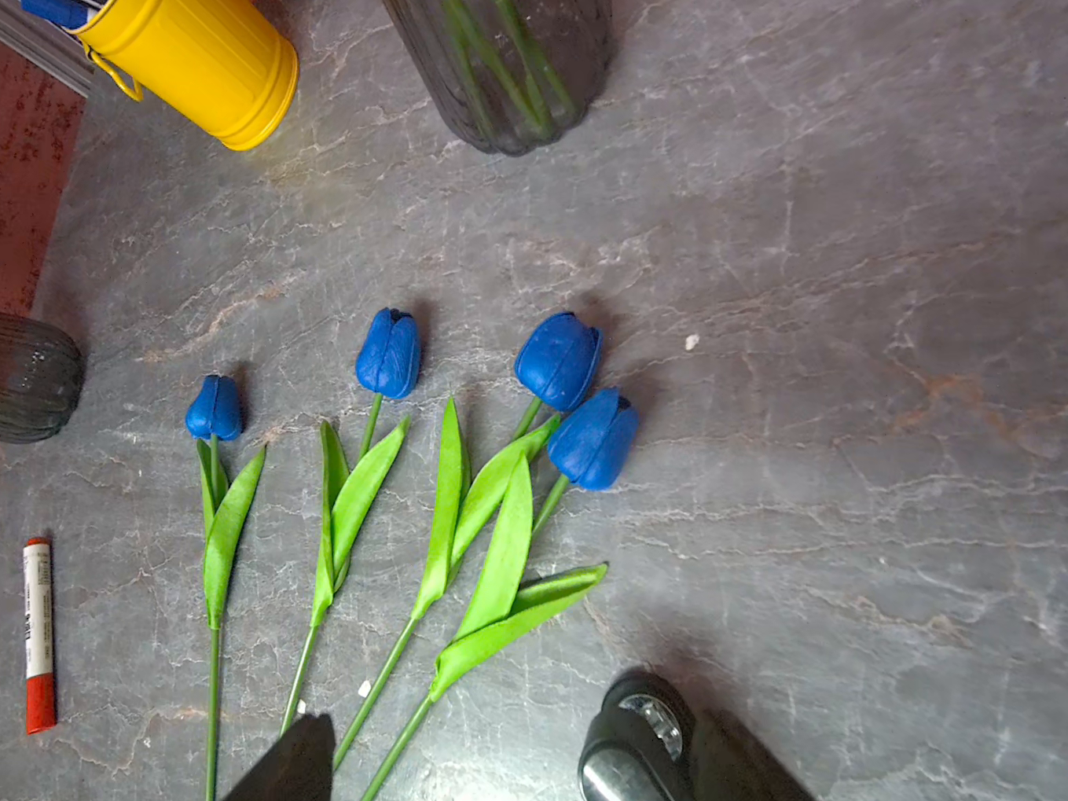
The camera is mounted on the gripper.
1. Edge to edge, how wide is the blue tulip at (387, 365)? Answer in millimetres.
31
